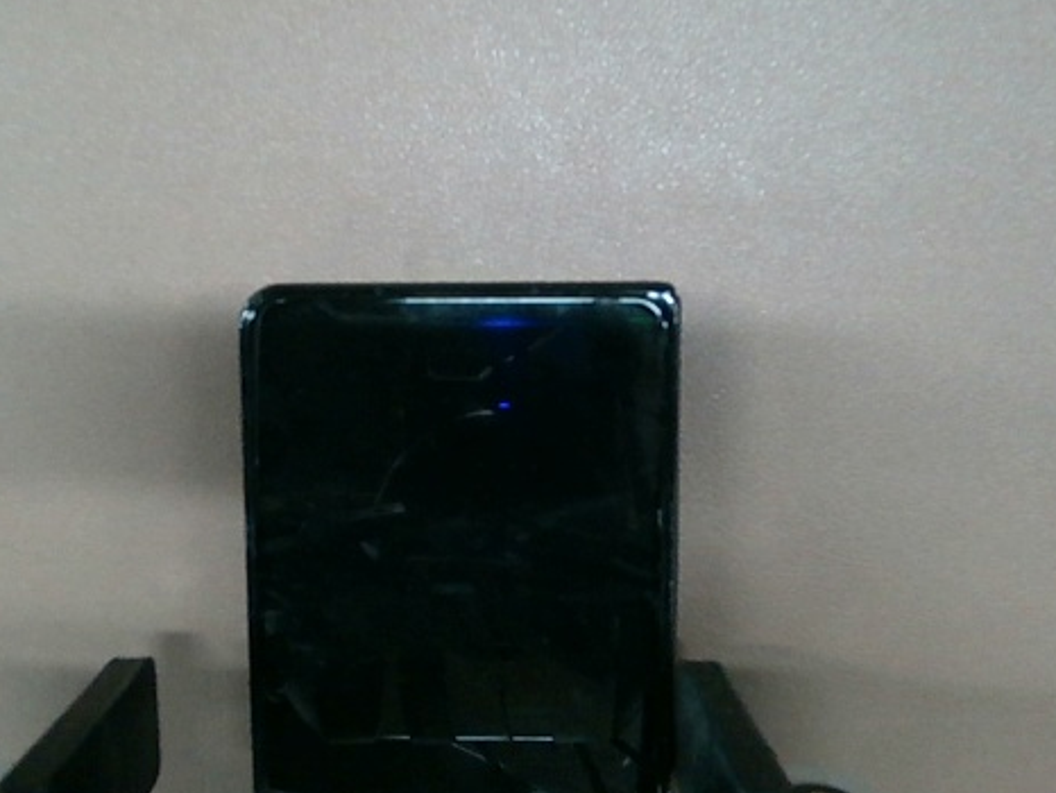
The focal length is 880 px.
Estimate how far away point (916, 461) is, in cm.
14.6
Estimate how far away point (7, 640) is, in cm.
15.7
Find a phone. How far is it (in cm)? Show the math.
Position in the image: (461, 445)
Endpoints: (250, 582), (674, 582)
Apparent span = 674 - 250 = 424 px
True span: about 6.9 cm
Distance from the camera = focal length * true span / apparent span = 880 * 6.9 / 424 = 14.3 cm
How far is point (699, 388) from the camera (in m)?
0.146
